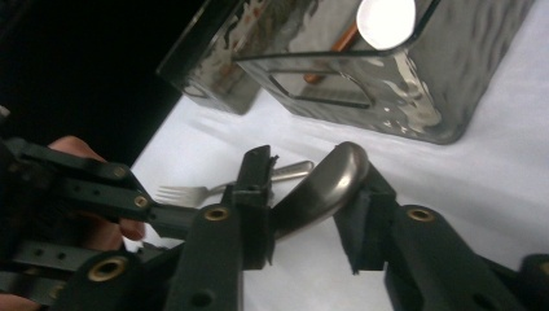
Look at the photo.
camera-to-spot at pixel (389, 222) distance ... 3 in
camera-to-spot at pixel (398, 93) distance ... 5 in
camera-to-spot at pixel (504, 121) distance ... 6 in
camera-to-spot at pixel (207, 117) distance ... 15 in
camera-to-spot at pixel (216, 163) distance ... 12 in
